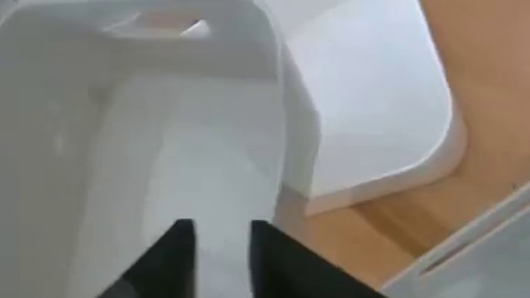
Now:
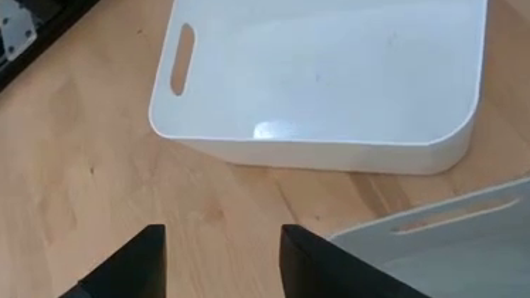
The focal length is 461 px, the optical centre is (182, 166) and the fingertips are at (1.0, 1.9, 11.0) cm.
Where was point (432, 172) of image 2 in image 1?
[442, 175]
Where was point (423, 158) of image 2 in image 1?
[424, 170]
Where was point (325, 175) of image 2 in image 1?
[330, 218]
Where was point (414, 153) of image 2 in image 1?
[408, 174]
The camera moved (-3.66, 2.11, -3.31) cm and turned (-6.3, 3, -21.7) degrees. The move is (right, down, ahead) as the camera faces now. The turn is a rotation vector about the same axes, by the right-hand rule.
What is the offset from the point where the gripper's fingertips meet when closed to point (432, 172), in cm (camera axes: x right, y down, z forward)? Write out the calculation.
In image 1: (442, 175)
Lens distortion: small
With the camera's turn undone = (442, 175) rotated by (6.3, -3, 21.7) degrees = (398, 214)
Parallax in y = 214 - 172 = 42 px
Pixels from centre = 214 - 166 = 48 px
Depth = (focal length * move down - pixels from centre * move ahead) / parallax = (461 * 2.11 - 48 * (-3.31)) / 42 = (972.71 - (-158.88)) / 42 = 1131.59 / 42 = 26.9 cm
Right of the camera = (x - centre x) * depth / focal length = (432 - 182) * 26.9 / 461 = 14.6 cm
Down from the camera = (y - centre y) * depth / focal length = (172 - 166) * 26.9 / 461 = 0.4 cm
Offset = (right, down, depth) - fingertips = (14.6, 0.4, 26.9) - (1.0, 1.9, 11.0) = (13.6, -1.5, 15.9) cm
Between the fingers? no
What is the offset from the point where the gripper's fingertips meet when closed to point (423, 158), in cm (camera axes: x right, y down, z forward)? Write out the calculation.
In image 1: (424, 170)
Lens distortion: small
With the camera's turn undone = (424, 170) rotated by (6.3, -3, 21.7) degrees = (385, 203)
Parallax in y = 203 - 158 = 45 px
Pixels from centre = 203 - 166 = 37 px
Depth = (focal length * move down - pixels from centre * move ahead) / parallax = (461 * 2.11 - 37 * (-3.31)) / 45 = (972.71 - (-122.47)) / 45 = 1095.18 / 45 = 24.3 cm
Right of the camera = (x - centre x) * depth / focal length = (423 - 182) * 24.3 / 461 = 12.7 cm
Down from the camera = (y - centre y) * depth / focal length = (158 - 166) * 24.3 / 461 = -0.4 cm
Offset = (right, down, depth) - fingertips = (12.7, -0.4, 24.3) - (1.0, 1.9, 11.0) = (11.7, -2.3, 13.3) cm
Between the fingers? no
